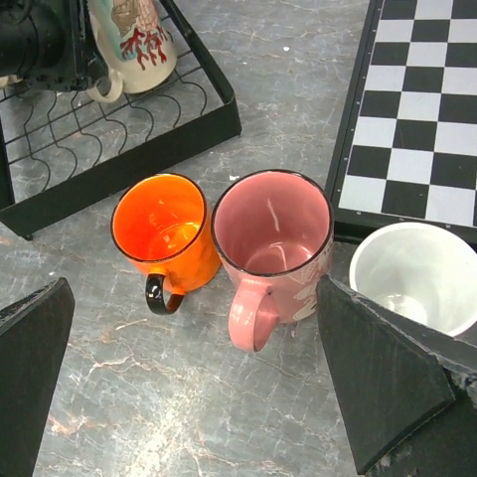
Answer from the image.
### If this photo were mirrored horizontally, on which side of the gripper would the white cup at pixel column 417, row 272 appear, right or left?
left

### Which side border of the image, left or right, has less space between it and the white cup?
right

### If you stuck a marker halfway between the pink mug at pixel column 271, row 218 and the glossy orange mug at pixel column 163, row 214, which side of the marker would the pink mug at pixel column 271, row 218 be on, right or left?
right

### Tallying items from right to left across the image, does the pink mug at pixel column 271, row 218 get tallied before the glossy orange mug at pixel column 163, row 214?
yes

